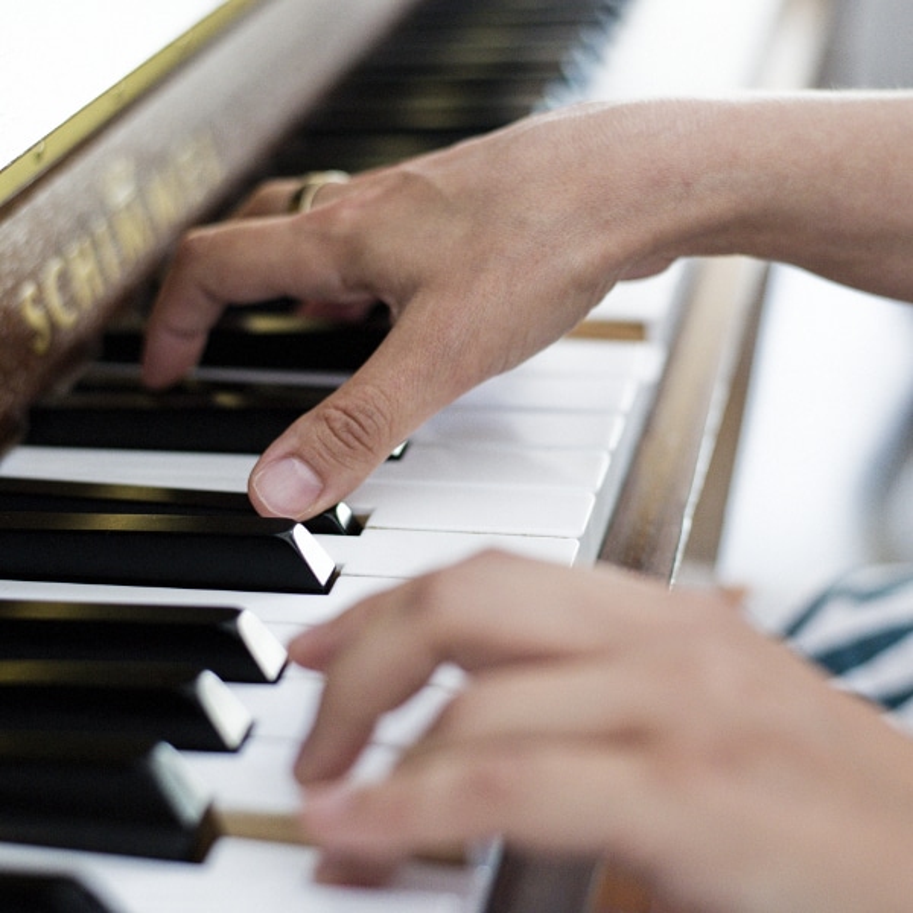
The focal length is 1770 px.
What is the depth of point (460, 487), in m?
0.399
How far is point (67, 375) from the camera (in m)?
0.448
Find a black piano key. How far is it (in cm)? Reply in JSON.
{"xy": [171, 417], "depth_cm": 42.6}
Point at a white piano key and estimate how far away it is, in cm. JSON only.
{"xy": [429, 550], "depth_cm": 37.7}
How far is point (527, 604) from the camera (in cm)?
29.6
